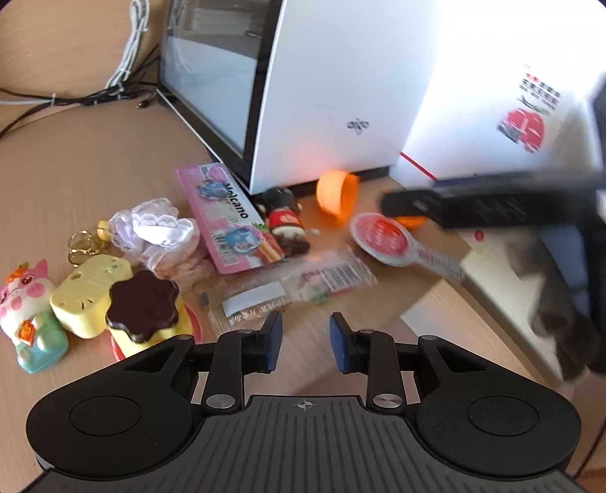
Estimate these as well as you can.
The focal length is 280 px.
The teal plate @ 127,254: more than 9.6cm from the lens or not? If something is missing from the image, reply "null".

null

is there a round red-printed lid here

Yes.

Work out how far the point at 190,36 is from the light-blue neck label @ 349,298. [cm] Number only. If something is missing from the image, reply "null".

null

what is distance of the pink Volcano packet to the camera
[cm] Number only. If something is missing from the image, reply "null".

18.9

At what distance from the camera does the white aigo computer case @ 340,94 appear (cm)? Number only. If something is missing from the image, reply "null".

20.0

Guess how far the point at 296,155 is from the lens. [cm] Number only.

22.1

